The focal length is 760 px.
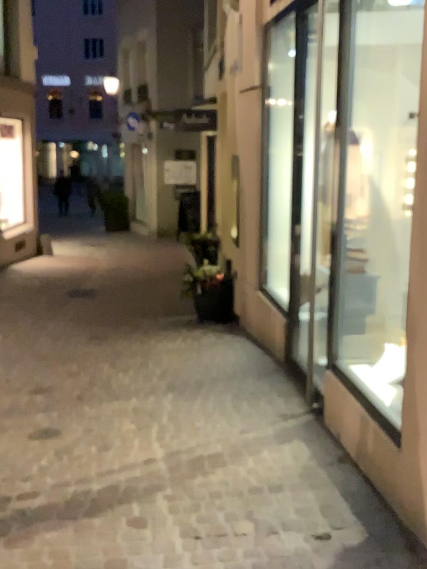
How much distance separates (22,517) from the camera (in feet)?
10.3

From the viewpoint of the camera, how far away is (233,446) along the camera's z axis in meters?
3.88

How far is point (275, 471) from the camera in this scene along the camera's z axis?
3565mm

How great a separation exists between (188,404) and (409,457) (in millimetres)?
1859

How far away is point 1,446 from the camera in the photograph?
3.98 metres

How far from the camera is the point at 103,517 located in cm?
312

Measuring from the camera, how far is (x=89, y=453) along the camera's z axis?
12.6 feet

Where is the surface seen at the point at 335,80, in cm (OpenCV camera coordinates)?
(66, -111, 406)

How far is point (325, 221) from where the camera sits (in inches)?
166

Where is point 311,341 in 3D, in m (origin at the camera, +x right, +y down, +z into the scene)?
(0.57, 0.33, 4.40)

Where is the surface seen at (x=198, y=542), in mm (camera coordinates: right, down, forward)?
(-56, 978, 2897)

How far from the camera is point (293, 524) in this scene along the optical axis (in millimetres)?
3031

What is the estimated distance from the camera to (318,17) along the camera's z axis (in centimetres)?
407
